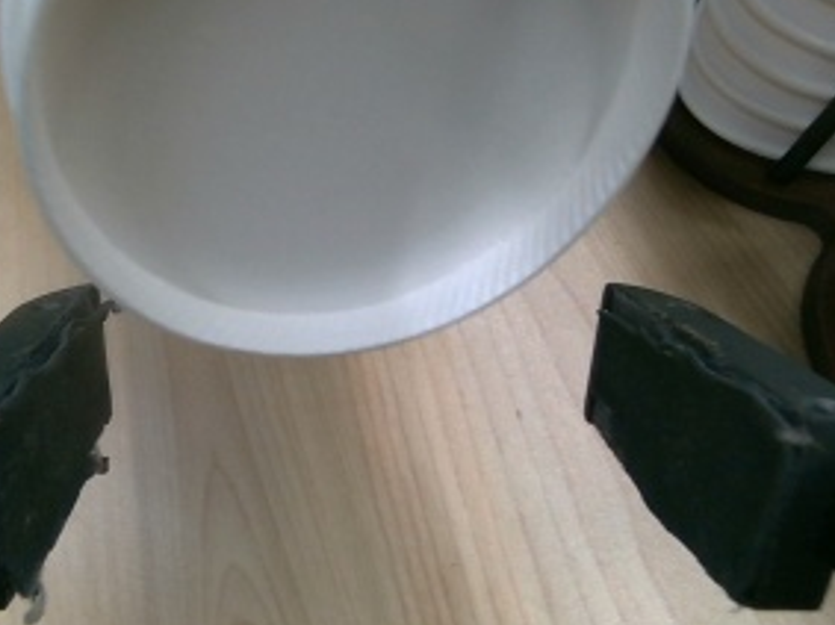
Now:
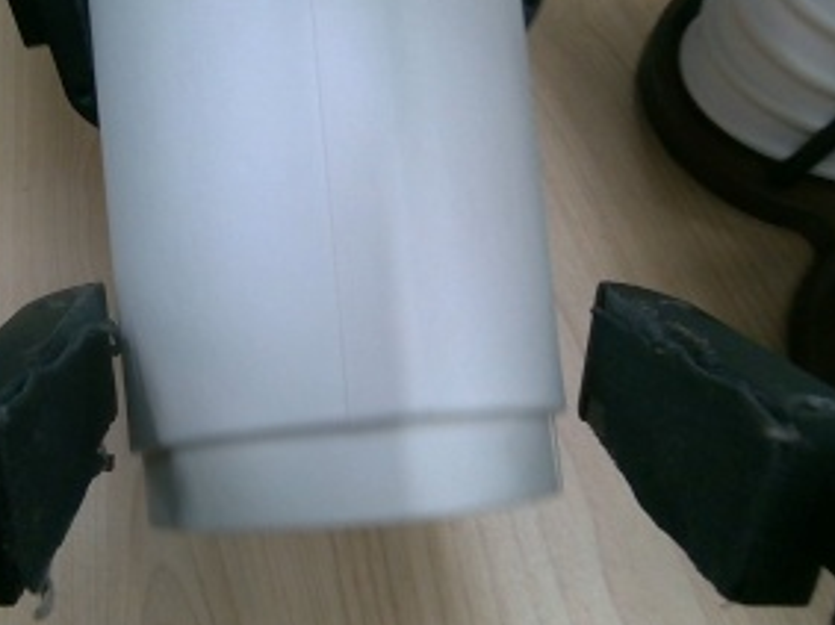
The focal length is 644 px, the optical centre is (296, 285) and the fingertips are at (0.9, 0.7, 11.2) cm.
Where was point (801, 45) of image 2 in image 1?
[777, 55]
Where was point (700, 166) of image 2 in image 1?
[703, 171]
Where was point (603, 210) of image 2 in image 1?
[615, 219]
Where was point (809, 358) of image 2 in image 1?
[822, 339]
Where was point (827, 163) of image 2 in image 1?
[821, 158]
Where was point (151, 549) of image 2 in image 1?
[222, 550]
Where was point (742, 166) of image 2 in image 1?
[742, 167]
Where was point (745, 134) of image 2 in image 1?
[740, 138]
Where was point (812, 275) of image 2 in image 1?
[819, 262]
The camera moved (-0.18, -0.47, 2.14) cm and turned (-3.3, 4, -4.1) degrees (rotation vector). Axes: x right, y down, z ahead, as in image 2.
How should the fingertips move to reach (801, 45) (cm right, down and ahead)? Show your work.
Match in image 1: (777, 55)
Lens distortion: small
Without the rotation = (777, 55) rotated by (3.3, -4, 4.1) degrees = (735, 58)
Disparity in x = 735 - 801 = -66 px
Pixels from centre = 735 - 296 = 439 px
Depth = (focal length · move right - pixels from centre · move ahead) / disparity = (644 · (-0.18) - 439 · 2.14) / (-66) = (-115.92 - 939.46) / (-66) = -1055.38 / (-66) = 16.0 cm
Right of the camera ≈ 12.7 cm
Down from the camera ≈ -6.1 cm
Offset = (right, down, depth) - fingertips = (12.7, -6.1, 16.0) - (0.9, 0.7, 11.2) = (11.8, -6.8, 4.8) cm
Between the fingers? no
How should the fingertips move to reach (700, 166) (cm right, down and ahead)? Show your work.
Match in image 1: (703, 171)
Lens distortion: small
Without the rotation = (703, 171) rotated by (3.3, -4, 4.1) degrees = (655, 165)
Disparity in x = 655 - 700 = -45 px
Pixels from centre = 655 - 296 = 359 px
Depth = (focal length · move right - pixels from centre · move ahead) / disparity = (644 · (-0.18) - 359 · 2.14) / (-45) = (-115.92 - 768.26) / (-45) = -884.18 / (-45) = 19.6 cm
Right of the camera = (x - centre x) · depth / focal length = (700 - 296) · 19.6 / 644 = 12.3 cm
Down from the camera = (y - centre y) · depth / focal length = (166 - 285) · 19.6 / 644 = -3.6 cm
Offset = (right, down, depth) - fingertips = (12.3, -3.6, 19.6) - (0.9, 0.7, 11.2) = (11.4, -4.3, 8.4) cm
Between the fingers? no
